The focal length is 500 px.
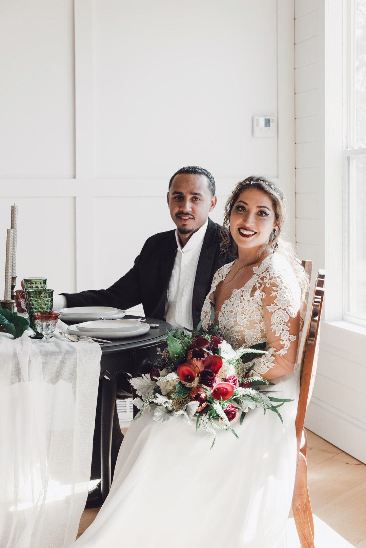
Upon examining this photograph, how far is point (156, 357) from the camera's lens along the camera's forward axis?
1.81m

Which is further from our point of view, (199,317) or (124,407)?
(124,407)

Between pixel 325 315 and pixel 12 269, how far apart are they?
1.80 meters

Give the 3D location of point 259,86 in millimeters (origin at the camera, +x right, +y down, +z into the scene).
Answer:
(494, -1217, 3248)

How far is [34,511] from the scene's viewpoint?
159cm

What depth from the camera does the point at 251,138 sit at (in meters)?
3.28

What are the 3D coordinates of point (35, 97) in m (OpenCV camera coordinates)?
(-0.89, -1.06, 3.00)

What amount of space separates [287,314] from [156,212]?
1.74 m

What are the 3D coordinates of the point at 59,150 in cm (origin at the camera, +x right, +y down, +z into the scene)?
(-76, -76, 306)

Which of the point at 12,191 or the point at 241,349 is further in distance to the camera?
the point at 12,191

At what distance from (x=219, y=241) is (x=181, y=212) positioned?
0.80 ft

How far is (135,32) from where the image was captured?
307 centimetres

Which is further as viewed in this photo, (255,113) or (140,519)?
(255,113)

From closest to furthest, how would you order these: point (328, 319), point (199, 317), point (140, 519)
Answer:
point (140, 519) → point (199, 317) → point (328, 319)

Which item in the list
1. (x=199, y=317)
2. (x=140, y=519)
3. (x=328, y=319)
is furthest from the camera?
(x=328, y=319)

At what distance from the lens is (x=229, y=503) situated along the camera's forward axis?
145 centimetres

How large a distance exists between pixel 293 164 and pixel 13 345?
2.35 meters

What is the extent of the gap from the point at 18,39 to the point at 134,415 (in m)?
2.29

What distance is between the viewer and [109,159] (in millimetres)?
3115

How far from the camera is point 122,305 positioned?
2.60 metres

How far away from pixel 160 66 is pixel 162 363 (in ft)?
7.24

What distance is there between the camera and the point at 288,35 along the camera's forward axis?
10.6 feet

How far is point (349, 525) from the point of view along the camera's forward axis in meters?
2.02
